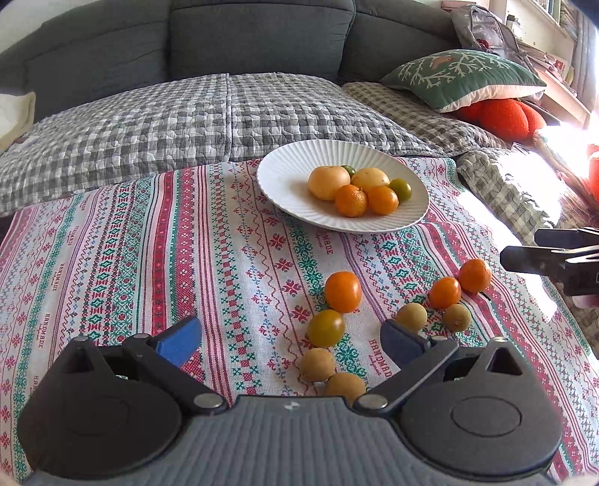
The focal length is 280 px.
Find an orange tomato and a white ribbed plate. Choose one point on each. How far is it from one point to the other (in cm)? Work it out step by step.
Orange tomato: at (343, 292), depth ≈ 23.0 cm
White ribbed plate: at (292, 176), depth ≈ 35.1 cm
Gap in the image plane ≈ 14.0 cm
Depth gap = 35.1 - 23.0 = 12.1 cm
Distance = sqrt(gap in the image plane^2 + depth gap^2) = sqrt(14.0^2 + 12.1^2) = 18.5 cm
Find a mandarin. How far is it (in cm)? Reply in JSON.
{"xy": [474, 276], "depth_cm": 24.3}
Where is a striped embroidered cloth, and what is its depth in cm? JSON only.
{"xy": [150, 262], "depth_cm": 25.8}
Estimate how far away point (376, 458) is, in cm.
3.9
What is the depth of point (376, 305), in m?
0.24
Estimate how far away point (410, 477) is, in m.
0.03
